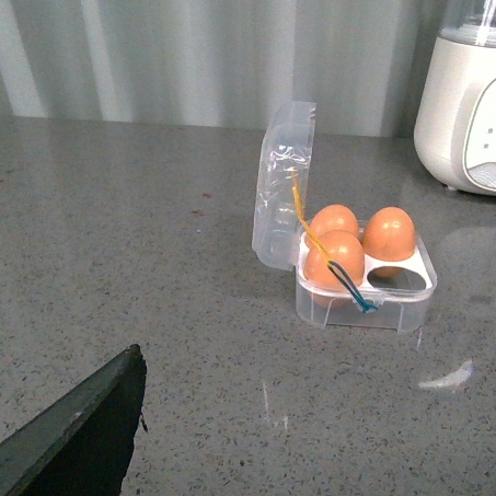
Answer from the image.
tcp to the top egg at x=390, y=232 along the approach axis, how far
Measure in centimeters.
approx. 22.4 cm
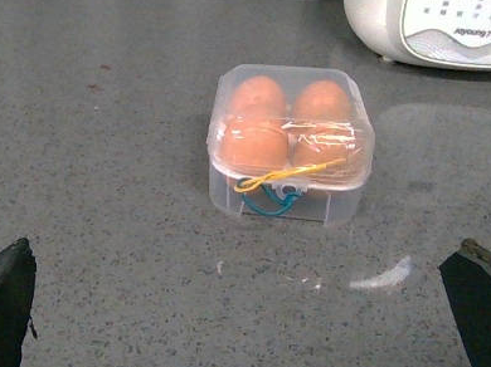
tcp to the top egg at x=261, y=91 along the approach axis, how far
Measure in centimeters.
approx. 23.5 cm
